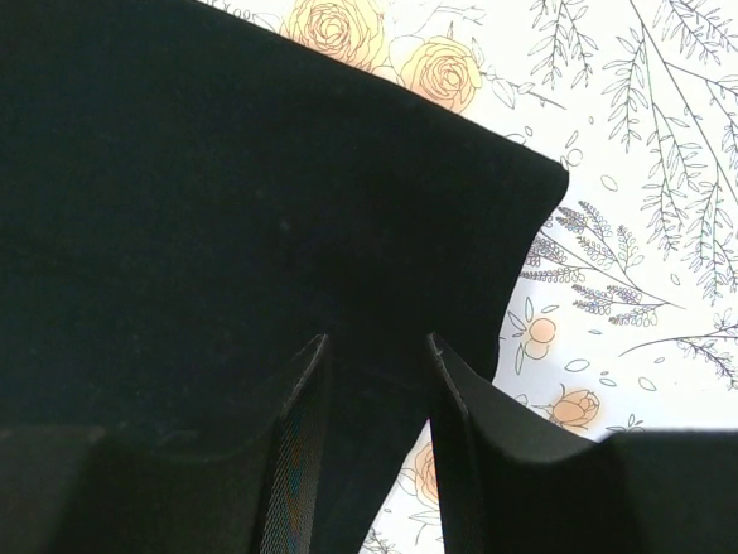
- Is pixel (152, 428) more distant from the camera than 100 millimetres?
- yes
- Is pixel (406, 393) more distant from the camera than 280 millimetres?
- no
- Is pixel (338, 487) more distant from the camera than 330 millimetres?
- no
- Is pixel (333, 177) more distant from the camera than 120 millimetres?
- yes
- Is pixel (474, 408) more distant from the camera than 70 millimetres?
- yes
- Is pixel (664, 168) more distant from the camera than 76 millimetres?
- yes
